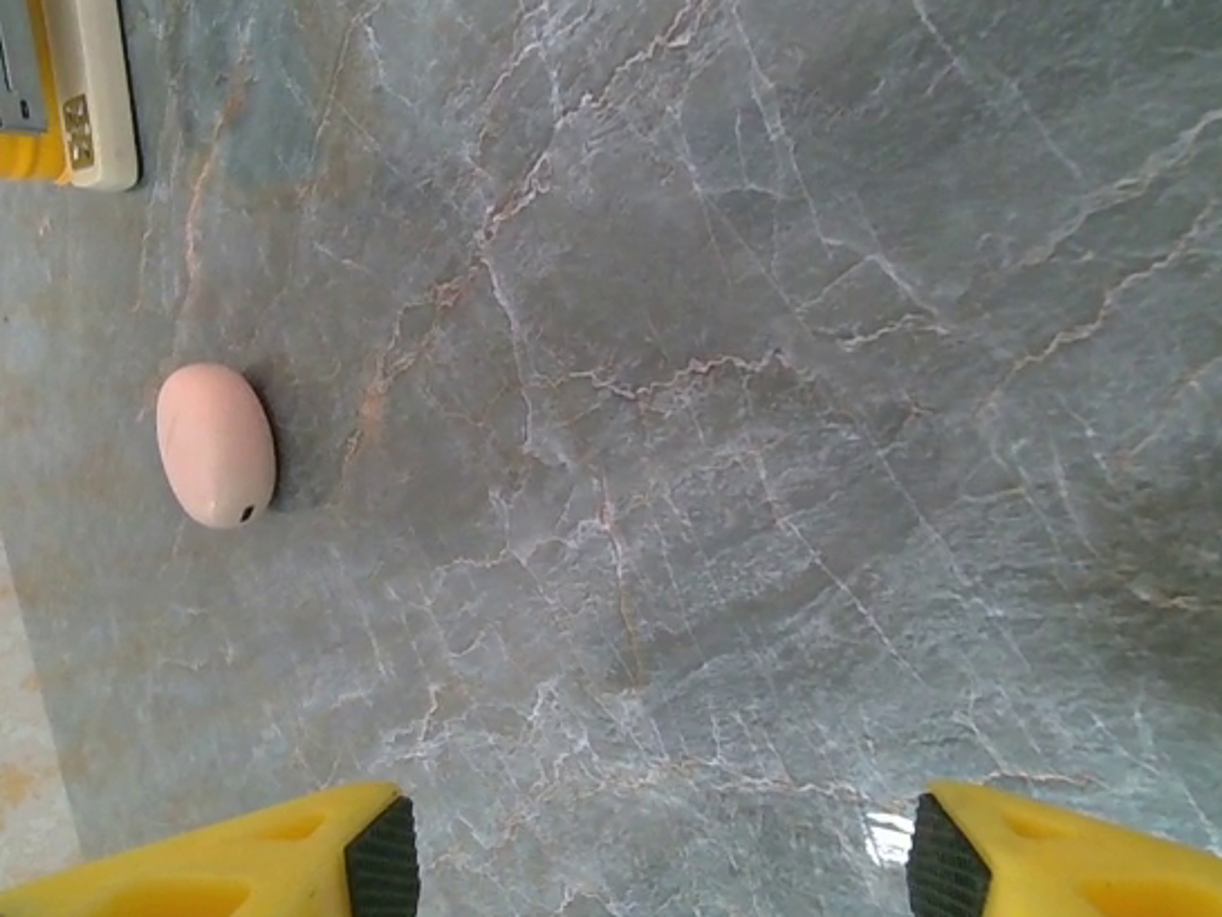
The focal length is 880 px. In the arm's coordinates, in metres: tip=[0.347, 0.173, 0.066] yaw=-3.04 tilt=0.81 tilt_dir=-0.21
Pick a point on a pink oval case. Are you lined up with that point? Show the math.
Pink oval case: pixel (216, 445)
Spot straight below the gripper: (899, 682)
Gap right in the picture ≈ -0.199 m
Gap up in the picture ≈ 0.012 m
Picture right, in the arm's axes = (cos(yaw), sin(yaw)) = (cos(-3.04), sin(-3.04)) = (-0.995, -0.101)
Picture up, in the arm's axes = (-sin(yaw), cos(yaw)) = (0.101, -0.995)
Move = gap right × picture right + gap up × picture up = -0.199 × (-0.995, -0.101) + 0.012 × (0.101, -0.995) = (0.199, 0.008) m
New position = tip + move = (0.347, 0.173) + (0.199, 0.008) = (0.546, 0.181) m
Distance to move = √(0.199² + 0.008²) = 0.199 m
Lined up (within 0.02 m)? 0.199 ≥ 0.02, so no
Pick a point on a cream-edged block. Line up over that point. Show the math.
Cream-edged block: pixel (90, 63)
Spot straight below the gripper: (899, 682)
Gap right in the picture ≈ -0.282 m
Gap up in the picture ≈ 0.125 m
Picture right, in the arm's axes = (cos(yaw), sin(yaw)) = (cos(-3.04), sin(-3.04)) = (-0.995, -0.101)
Picture up, in the arm's axes = (-sin(yaw), cos(yaw)) = (0.101, -0.995)
Move = gap right × picture right + gap up × picture up = -0.282 × (-0.995, -0.101) + 0.125 × (0.101, -0.995) = (0.293, -0.096) m
New position = tip + move = (0.347, 0.173) + (0.293, -0.096) = (0.640, 0.077) m
Distance to move = √(0.293² + (-0.096)²) = 0.308 m
Lined up already (within 0.02 m)? 0.308 ≥ 0.02, so no
